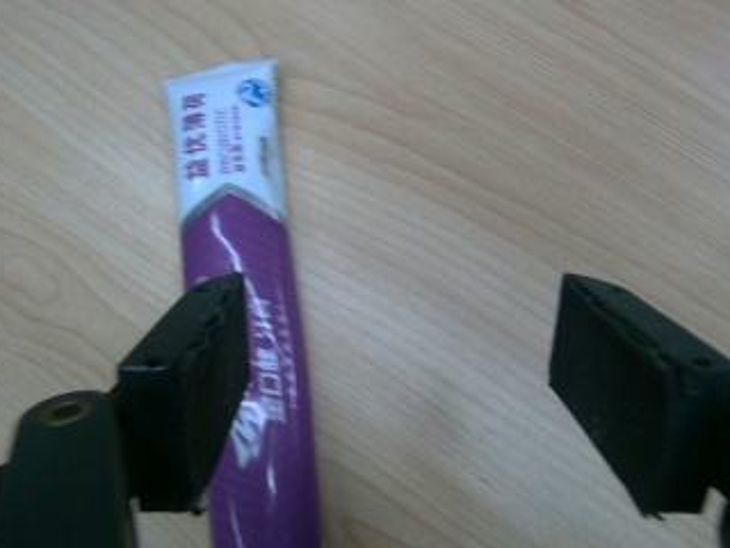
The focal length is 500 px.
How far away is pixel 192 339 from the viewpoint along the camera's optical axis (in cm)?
7.2

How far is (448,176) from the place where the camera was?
18.8cm

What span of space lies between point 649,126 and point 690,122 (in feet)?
0.057

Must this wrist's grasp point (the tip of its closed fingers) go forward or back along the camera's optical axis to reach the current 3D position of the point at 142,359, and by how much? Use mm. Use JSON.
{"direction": "back", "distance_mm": 46}

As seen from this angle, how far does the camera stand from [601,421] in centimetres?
8.3

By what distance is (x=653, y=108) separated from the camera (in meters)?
0.202

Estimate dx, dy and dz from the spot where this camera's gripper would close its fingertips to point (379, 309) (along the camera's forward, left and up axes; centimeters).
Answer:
(5.7, 0.3, -0.6)

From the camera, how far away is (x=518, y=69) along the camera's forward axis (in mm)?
206

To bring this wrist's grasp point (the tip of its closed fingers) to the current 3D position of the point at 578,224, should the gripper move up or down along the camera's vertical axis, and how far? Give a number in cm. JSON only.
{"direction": "up", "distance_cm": 2.5}

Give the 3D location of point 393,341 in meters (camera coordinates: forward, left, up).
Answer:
(0.166, -0.009, -0.022)

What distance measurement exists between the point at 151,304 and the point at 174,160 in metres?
0.050

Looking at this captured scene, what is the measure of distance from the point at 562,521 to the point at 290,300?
107 millimetres

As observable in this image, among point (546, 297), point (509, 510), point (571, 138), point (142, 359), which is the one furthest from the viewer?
point (571, 138)

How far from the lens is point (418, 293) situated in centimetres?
17.2

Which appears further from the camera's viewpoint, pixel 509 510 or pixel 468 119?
pixel 468 119

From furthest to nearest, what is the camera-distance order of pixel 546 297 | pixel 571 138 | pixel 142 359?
pixel 571 138 > pixel 546 297 > pixel 142 359

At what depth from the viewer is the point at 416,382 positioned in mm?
162

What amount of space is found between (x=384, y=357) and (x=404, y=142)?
3.30 inches

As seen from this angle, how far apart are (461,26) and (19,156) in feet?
0.609

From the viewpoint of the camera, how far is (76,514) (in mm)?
49

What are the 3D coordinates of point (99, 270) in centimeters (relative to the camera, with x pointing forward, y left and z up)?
(17.1, 9.2, 0.1)

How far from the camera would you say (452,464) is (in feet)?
0.504

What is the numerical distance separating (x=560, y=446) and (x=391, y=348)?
0.201 feet

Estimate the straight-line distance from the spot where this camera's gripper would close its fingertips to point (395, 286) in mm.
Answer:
60

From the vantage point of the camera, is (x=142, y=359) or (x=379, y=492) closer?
(x=142, y=359)

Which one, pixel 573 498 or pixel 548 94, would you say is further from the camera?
pixel 548 94

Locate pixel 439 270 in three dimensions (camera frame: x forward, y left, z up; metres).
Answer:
(0.175, -0.026, 0.001)
